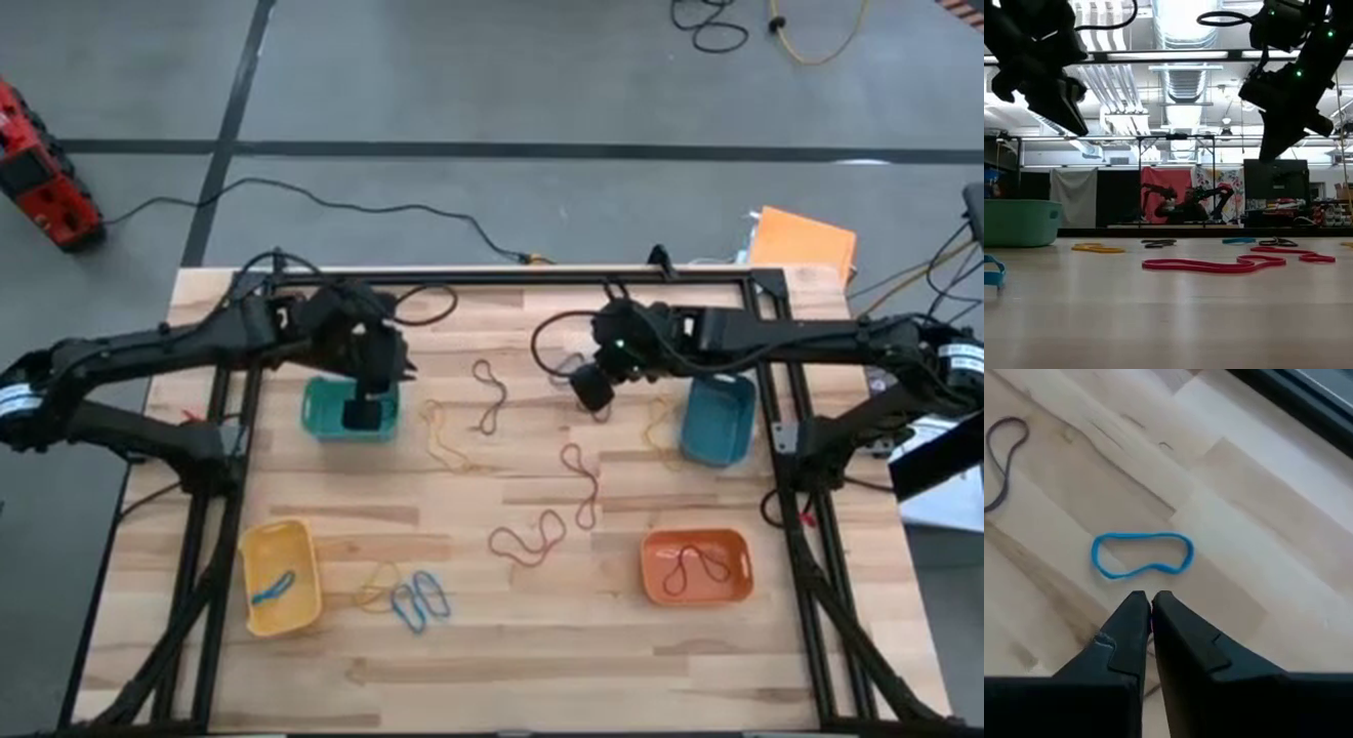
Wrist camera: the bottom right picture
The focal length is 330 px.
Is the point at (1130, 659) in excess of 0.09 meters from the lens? No
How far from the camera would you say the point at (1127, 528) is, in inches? Approximately 9.6 inches
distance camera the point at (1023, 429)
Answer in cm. Approximately 25.6 centimeters
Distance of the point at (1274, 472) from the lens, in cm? Approximately 27.1 centimeters
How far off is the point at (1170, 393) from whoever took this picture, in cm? Approximately 28.0 centimeters
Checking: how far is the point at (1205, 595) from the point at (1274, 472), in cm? Approximately 11.3 centimeters
